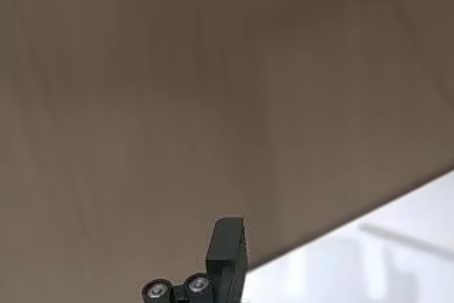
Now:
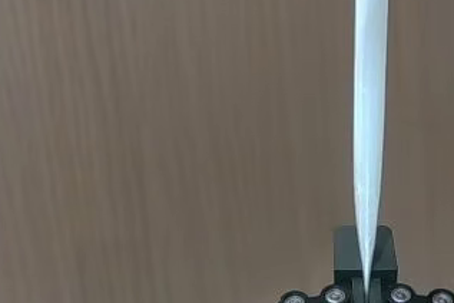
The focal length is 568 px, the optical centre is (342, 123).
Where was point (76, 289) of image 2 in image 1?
out of view
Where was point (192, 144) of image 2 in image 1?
out of view
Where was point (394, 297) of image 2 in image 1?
on the gripper
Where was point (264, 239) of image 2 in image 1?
out of view
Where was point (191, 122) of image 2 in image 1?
out of view
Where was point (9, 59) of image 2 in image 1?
out of view
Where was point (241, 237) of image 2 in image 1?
out of view
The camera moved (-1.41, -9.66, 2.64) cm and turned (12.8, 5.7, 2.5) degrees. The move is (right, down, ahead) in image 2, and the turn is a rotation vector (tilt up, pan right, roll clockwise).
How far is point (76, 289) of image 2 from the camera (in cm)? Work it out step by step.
Same point in image 1: out of view, so can't triangulate
Estimated depth: about 31.7 cm
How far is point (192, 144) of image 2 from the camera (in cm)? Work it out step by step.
Same point in image 1: out of view, so can't triangulate
Estimated depth: about 36.5 cm
